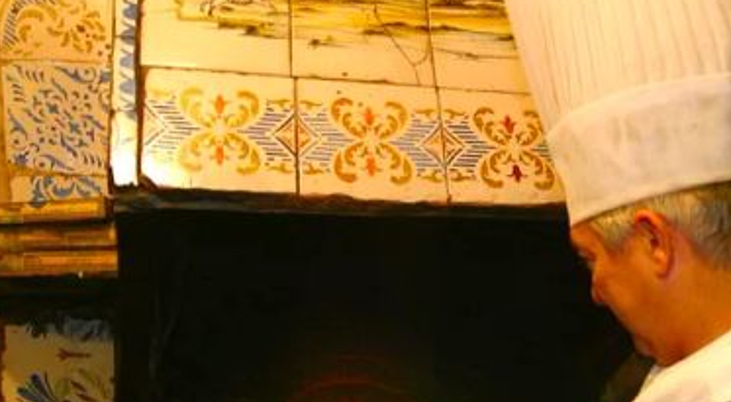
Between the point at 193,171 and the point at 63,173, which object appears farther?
the point at 63,173

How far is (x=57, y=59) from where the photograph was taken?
2012mm

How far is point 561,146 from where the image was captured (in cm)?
108

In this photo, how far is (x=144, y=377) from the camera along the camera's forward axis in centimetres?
190

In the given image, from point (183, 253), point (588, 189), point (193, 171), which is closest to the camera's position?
point (588, 189)

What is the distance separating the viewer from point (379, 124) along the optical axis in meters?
1.55

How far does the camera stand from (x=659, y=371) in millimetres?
1003

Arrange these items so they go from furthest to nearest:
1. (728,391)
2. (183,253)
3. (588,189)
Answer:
(183,253)
(588,189)
(728,391)

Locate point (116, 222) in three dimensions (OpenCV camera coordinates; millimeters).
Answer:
(-385, 35, 1557)

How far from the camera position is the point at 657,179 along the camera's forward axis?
0.95 m

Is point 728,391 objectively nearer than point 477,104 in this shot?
Yes

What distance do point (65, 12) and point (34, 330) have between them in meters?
0.63

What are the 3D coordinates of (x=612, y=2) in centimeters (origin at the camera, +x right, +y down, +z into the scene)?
(26, -21, 104)

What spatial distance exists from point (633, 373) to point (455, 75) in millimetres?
735

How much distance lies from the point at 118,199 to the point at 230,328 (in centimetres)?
57

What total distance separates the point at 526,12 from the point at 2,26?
4.04ft

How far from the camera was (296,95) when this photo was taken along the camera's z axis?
5.13 ft

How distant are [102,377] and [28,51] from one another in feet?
2.16

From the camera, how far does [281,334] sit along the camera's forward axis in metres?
1.94

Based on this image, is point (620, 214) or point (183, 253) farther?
point (183, 253)

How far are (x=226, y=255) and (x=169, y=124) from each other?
468 millimetres

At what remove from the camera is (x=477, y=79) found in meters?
1.64

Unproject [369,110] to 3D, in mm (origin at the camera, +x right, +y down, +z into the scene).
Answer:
(8, -142, 1567)
